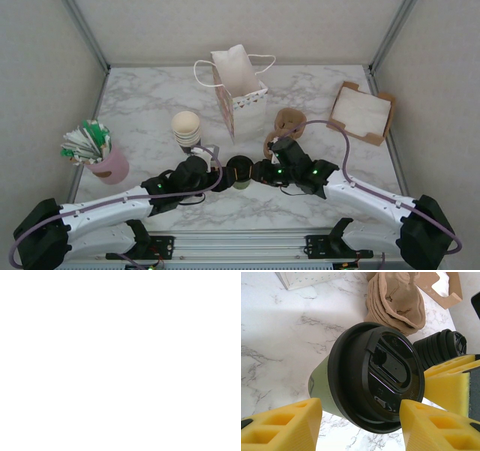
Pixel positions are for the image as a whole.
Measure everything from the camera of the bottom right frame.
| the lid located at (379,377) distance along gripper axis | 0.010 metres |
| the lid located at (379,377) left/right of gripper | Right |
